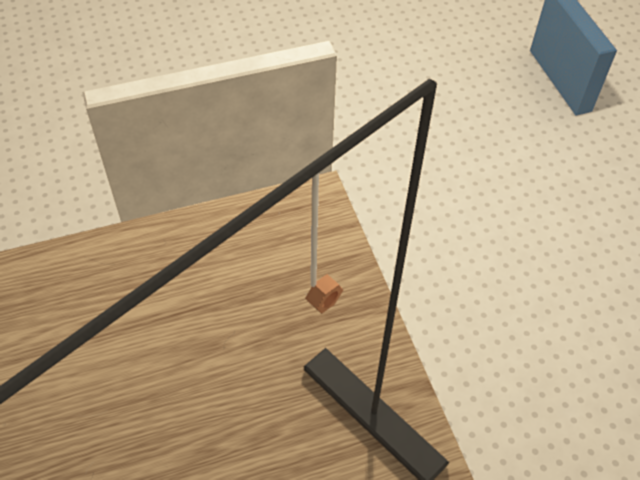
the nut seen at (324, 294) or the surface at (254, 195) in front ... nut seen at (324, 294)
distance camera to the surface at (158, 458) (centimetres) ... 72.8
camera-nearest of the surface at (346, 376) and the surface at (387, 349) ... surface at (387, 349)
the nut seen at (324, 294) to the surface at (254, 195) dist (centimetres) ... 46.7
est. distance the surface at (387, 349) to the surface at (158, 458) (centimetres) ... 24.6
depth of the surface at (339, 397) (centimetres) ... 75.3
